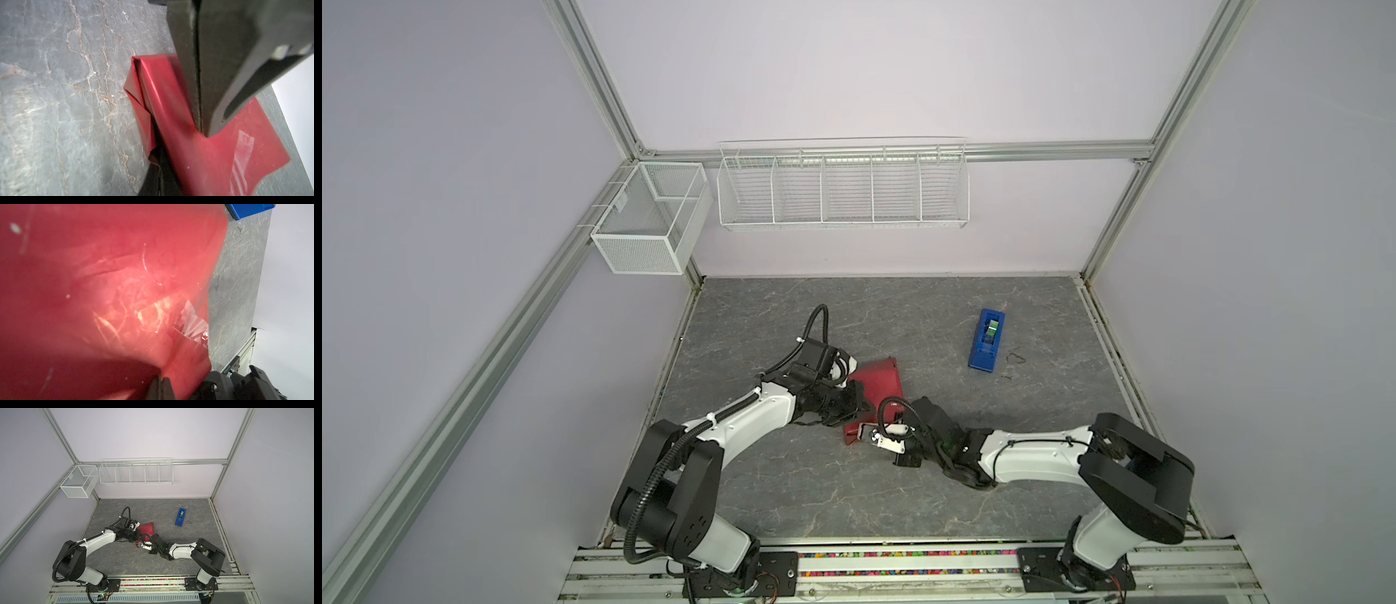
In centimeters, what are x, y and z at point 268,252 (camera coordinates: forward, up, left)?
(53.5, 16.9, -40.6)

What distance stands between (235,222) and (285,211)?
33.8cm

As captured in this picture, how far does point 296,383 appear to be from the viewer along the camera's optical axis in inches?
23.59

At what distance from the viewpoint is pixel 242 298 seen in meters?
0.43

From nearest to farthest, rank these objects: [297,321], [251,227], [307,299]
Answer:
[251,227]
[307,299]
[297,321]

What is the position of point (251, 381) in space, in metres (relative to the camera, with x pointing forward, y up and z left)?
(0.137, -0.070, -0.088)

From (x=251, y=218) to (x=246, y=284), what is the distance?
6.41 inches

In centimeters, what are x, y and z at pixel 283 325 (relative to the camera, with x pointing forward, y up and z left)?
(57.7, -8.6, -50.0)

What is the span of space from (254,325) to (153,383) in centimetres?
71.7

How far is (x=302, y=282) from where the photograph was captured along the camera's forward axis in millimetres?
506

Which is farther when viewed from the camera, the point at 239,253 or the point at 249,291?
the point at 249,291

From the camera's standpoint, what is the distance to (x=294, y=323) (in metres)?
0.55

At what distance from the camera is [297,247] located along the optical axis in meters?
0.49

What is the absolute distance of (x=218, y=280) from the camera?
0.993 ft

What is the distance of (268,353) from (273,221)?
50.1 cm

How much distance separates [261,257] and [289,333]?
12.35 inches

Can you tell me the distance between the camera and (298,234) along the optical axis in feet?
1.58

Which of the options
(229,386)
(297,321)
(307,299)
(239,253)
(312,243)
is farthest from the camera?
(297,321)

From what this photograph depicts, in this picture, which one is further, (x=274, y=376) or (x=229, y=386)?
(x=274, y=376)

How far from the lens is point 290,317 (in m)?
0.56

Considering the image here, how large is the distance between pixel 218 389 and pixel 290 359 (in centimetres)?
68.2

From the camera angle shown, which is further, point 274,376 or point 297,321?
point 274,376

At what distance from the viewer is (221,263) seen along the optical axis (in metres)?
0.30
